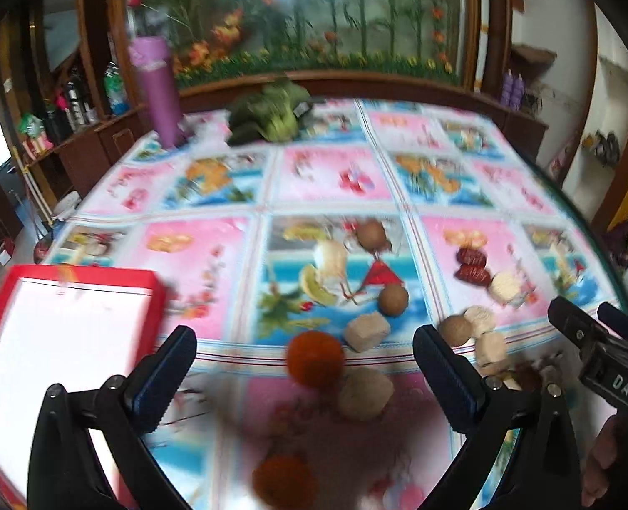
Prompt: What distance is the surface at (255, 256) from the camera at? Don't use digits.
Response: eight inches

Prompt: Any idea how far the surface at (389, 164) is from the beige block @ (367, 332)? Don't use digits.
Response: nine inches

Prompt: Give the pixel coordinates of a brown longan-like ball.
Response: (393, 300)

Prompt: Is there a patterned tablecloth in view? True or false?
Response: true

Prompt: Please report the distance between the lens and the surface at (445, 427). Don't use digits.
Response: four inches

